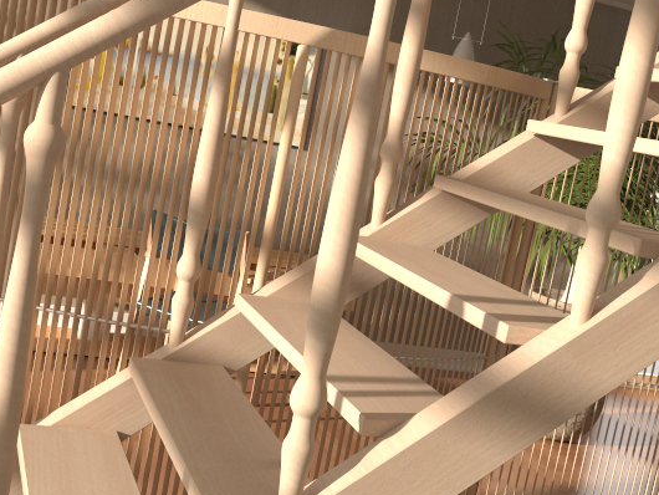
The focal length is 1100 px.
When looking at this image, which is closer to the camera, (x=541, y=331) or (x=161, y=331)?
(x=541, y=331)

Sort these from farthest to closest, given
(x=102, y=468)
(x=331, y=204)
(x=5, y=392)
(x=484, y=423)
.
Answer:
(x=102, y=468), (x=484, y=423), (x=331, y=204), (x=5, y=392)

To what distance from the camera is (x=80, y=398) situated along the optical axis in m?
2.47

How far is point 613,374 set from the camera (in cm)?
173

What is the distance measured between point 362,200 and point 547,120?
4.17 feet

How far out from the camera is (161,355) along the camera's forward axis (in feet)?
8.15

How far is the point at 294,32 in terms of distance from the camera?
259 cm

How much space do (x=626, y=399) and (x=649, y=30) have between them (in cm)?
554

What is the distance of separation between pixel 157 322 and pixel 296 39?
3.79m

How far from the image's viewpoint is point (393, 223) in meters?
2.57

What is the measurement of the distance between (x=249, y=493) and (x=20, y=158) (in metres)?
1.22

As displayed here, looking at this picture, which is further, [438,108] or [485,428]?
[438,108]

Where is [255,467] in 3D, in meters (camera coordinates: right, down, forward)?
(-0.13, 0.37, 1.88)

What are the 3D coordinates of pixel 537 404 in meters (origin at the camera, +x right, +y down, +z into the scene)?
(0.32, 0.24, 1.69)

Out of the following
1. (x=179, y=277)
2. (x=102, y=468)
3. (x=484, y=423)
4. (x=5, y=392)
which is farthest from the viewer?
(x=179, y=277)

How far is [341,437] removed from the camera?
2.82 metres

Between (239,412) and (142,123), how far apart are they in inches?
30.7

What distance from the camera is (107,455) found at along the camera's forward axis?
2.30m

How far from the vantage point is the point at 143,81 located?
590cm

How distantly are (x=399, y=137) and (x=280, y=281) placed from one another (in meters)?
0.43

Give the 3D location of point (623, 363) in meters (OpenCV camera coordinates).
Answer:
(0.47, 0.18, 1.73)

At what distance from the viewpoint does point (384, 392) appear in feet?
6.09

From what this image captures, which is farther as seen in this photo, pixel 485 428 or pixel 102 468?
pixel 102 468
